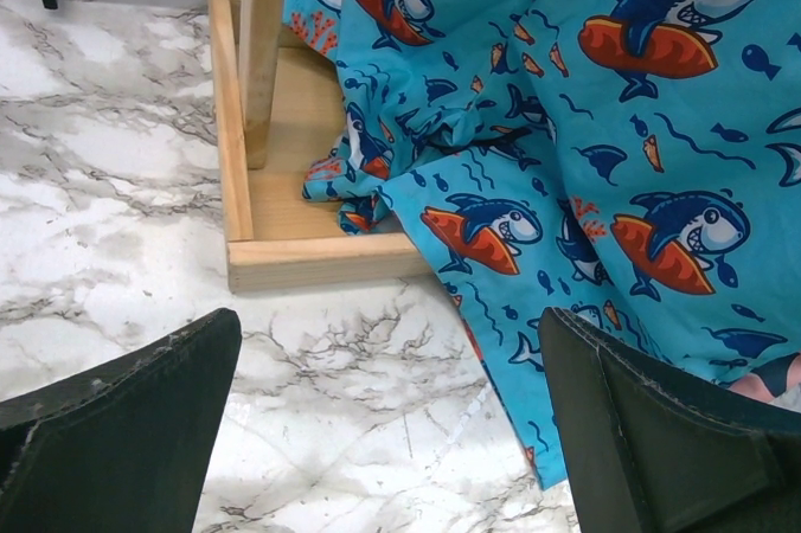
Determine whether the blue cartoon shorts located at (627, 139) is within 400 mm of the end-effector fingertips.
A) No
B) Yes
B) Yes
